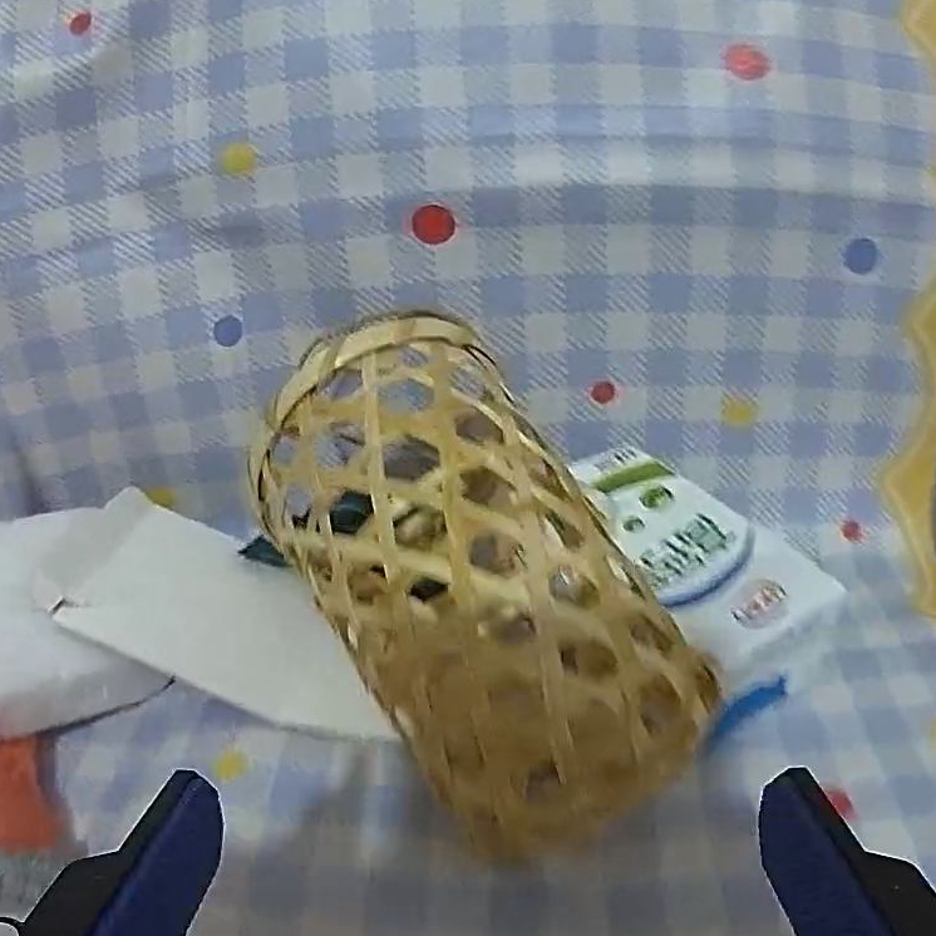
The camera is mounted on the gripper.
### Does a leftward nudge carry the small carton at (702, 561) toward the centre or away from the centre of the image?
toward the centre

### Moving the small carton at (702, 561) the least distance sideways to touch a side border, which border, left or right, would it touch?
right

